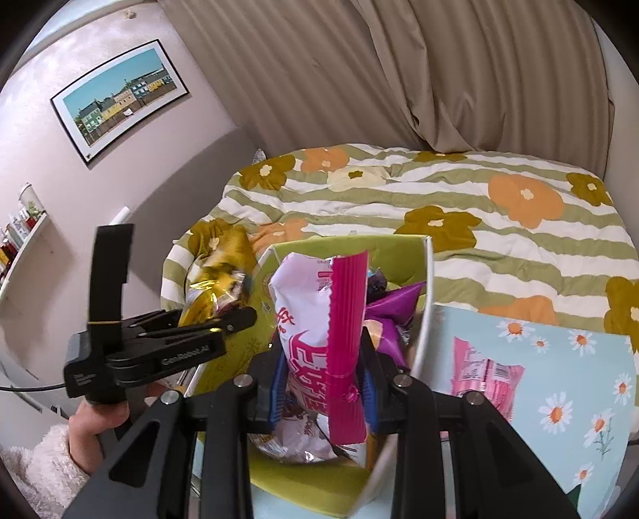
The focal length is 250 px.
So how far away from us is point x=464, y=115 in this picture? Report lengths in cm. Roughly 77.3 cm from the viewpoint.
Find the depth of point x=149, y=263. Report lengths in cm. 92.5 cm from the camera.
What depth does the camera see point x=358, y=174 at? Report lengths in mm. Depth: 924 mm.
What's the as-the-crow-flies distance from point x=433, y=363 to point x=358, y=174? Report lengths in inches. Around 32.5 in, point to point.
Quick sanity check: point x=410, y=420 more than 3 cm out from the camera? Yes.
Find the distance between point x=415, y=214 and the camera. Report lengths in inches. That's 27.8 in.
